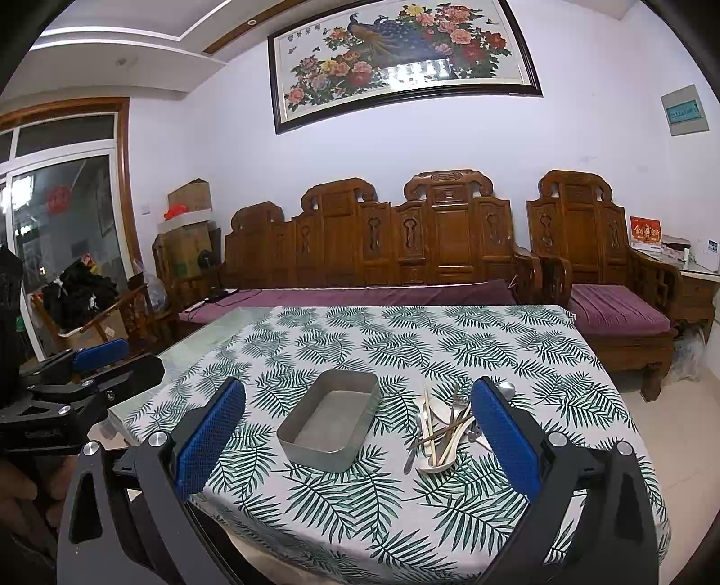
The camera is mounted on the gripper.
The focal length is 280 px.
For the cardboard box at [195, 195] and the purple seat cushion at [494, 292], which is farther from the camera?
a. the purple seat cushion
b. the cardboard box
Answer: b
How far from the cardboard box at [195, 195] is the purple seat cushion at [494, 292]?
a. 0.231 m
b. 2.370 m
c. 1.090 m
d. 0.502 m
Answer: b
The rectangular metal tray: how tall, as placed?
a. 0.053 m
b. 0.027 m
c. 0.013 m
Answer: a
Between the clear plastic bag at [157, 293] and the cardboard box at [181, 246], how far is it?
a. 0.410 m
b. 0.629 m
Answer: a
